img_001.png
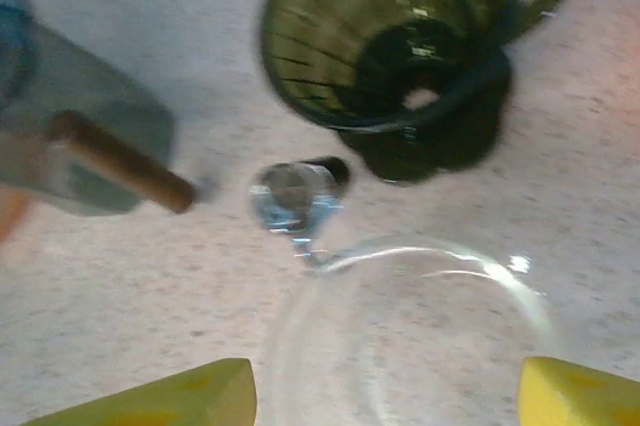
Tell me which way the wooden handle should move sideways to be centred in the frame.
Right.
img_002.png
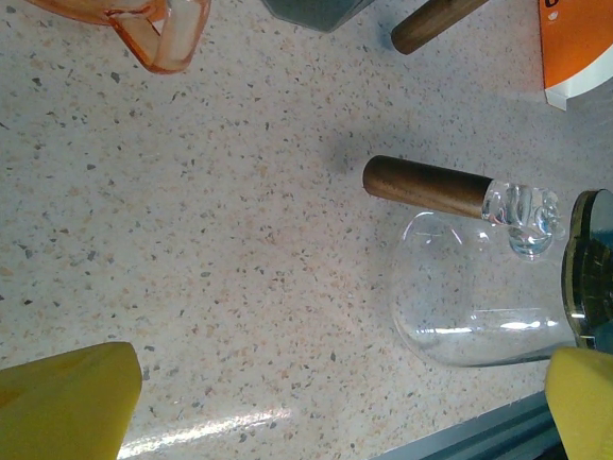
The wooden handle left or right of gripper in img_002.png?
Right.
